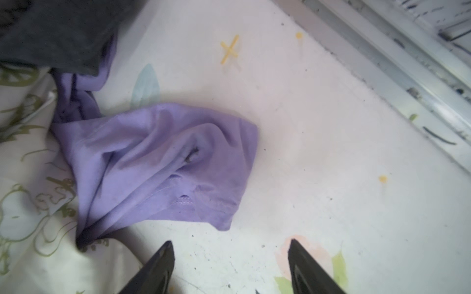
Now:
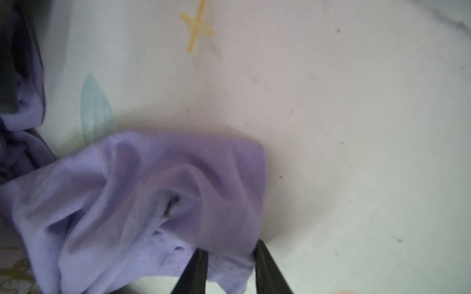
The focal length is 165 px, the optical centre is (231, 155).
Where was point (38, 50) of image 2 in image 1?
[116, 41]
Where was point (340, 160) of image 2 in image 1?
[301, 142]
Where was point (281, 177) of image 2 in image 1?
[265, 150]
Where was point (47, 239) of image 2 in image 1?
[100, 162]
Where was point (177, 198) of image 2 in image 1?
[197, 150]
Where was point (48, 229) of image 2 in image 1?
[103, 155]
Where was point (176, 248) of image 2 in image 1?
[182, 196]
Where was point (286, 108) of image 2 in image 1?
[274, 107]
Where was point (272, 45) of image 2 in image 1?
[270, 70]
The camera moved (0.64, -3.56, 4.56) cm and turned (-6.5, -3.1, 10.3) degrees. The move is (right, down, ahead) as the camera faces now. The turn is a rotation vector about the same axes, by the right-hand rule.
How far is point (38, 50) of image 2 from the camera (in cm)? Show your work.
Match in image 1: (116, 41)
Lens distortion: small, but non-square pixels can throw off triangulation
Depth by eye ~ 11.1 cm
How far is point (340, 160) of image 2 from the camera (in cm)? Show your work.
Match in image 1: (301, 142)
Lens distortion: small
Corrected for the turn = (301, 142) rotated by (6.5, 3.1, -10.3) degrees = (308, 109)
Shift in y = 109 - 160 = -51 px
Pixels from centre = 109 - 155 = -46 px
Depth = (focal length * move down - pixels from centre * move ahead) / shift = (165 * (-3.56) - (-46) * 4.56) / (-51) = (-587.4 - (-209.76)) / (-51) = -377.64 / (-51) = 7.4 cm
